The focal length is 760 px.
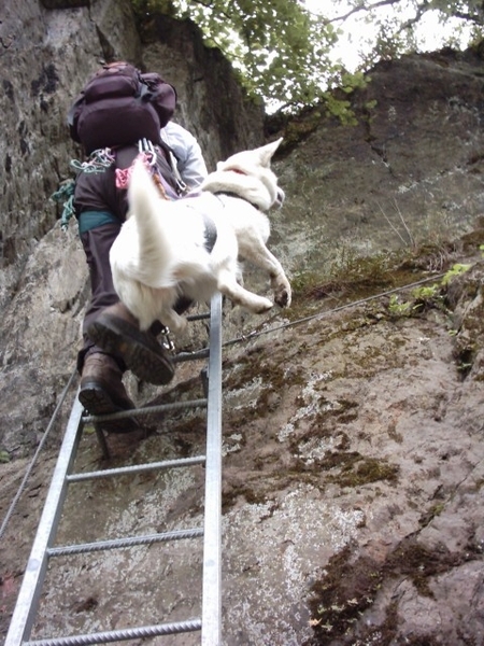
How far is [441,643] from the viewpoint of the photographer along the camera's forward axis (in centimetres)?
250

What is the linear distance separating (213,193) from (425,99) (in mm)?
4343

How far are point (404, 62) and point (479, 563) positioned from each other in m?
6.65

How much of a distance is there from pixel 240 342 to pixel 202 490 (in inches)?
68.8

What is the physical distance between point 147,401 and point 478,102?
5049 mm

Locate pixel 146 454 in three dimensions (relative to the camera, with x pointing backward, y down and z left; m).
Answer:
(-4.02, 0.69, 0.50)

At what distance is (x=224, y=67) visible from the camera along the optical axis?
7.73 meters

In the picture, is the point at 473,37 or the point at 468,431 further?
the point at 473,37

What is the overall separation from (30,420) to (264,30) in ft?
15.0

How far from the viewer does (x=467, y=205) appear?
6.65 m

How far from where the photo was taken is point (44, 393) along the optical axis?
4.80m

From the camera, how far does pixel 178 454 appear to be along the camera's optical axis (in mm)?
3949

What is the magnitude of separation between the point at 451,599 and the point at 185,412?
1985 mm

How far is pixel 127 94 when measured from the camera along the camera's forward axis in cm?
391

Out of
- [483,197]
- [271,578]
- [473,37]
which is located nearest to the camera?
[271,578]

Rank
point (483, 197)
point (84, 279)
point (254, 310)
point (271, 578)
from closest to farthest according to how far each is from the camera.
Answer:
point (271, 578), point (254, 310), point (84, 279), point (483, 197)

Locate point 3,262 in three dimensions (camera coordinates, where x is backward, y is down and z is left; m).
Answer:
(-5.53, -0.44, 1.72)

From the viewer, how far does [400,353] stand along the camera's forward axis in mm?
4293

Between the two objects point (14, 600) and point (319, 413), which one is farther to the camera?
point (319, 413)

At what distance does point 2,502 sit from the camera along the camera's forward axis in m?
4.08

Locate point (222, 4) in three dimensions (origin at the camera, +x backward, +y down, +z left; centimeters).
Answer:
(-740, -308, 19)

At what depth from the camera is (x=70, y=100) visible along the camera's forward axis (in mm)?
6152

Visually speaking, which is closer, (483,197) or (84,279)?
(84,279)
